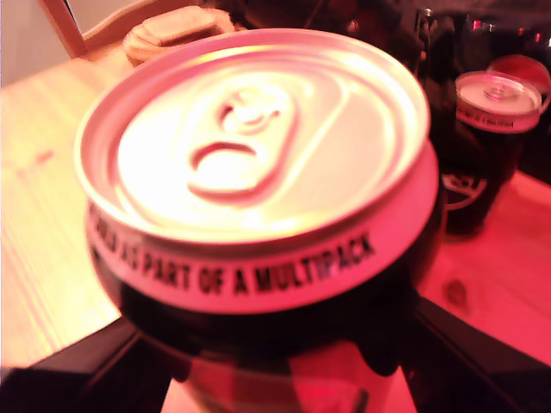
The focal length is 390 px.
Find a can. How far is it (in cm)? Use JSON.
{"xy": [500, 107], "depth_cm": 24.3}
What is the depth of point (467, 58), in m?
0.359
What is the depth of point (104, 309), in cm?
31.7
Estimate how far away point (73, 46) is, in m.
0.684
